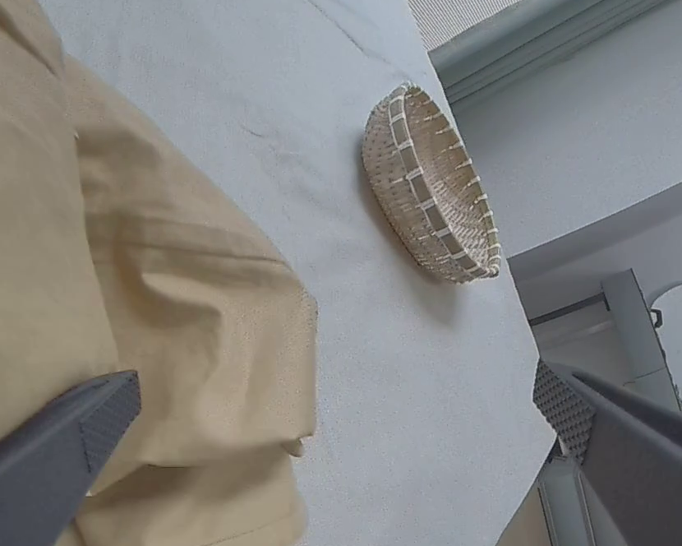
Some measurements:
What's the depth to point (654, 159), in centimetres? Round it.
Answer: It's about 149 centimetres away.
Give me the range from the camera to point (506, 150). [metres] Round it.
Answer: Somewhere near 1.81 metres.
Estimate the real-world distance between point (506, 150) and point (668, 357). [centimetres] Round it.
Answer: 144 centimetres or so.
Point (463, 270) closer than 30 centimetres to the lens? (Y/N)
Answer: N
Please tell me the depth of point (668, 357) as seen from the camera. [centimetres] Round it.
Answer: Roughly 198 centimetres.
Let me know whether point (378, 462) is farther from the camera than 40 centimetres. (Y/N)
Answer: N
